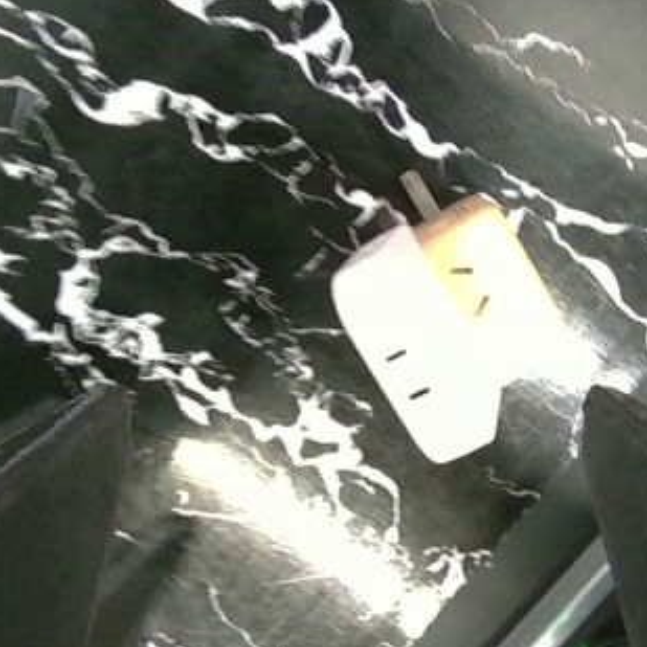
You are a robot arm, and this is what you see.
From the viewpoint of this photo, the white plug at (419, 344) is 223 mm away.
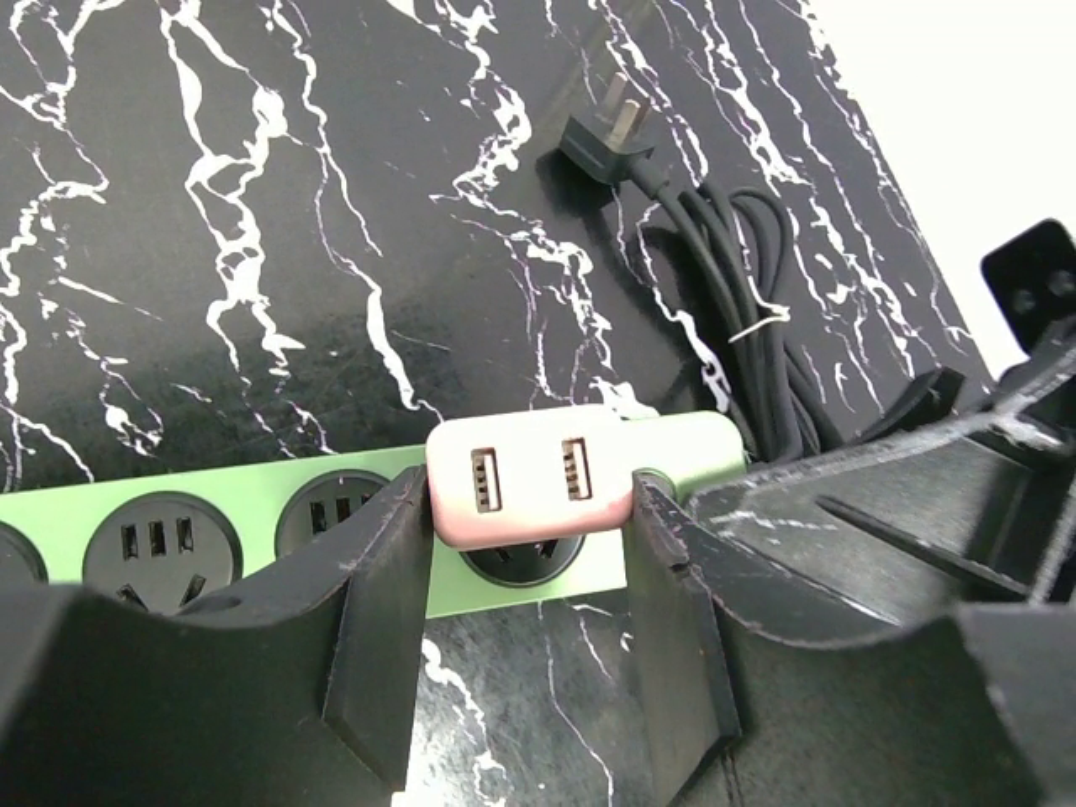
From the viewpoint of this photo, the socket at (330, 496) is 170 mm away.
